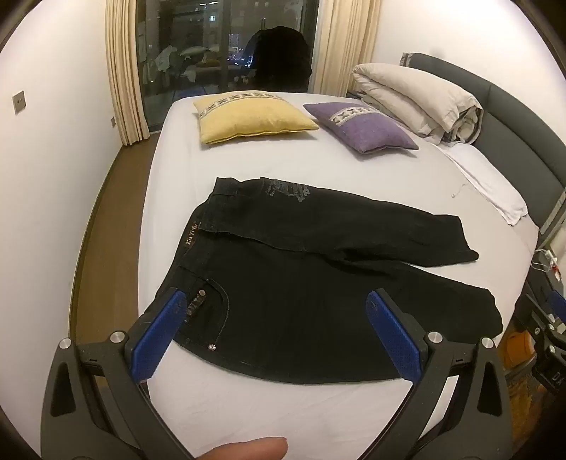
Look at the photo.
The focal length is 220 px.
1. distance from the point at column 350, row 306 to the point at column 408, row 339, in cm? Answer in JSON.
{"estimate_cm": 30.0}
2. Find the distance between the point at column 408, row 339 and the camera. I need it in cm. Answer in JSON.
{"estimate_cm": 6.5}
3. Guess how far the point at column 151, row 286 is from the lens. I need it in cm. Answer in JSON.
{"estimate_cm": 32.8}
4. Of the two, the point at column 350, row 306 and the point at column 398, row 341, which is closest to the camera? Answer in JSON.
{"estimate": "point at column 398, row 341"}
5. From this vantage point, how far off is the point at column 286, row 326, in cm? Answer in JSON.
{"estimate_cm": 30.9}
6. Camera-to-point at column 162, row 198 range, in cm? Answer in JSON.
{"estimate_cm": 47.8}
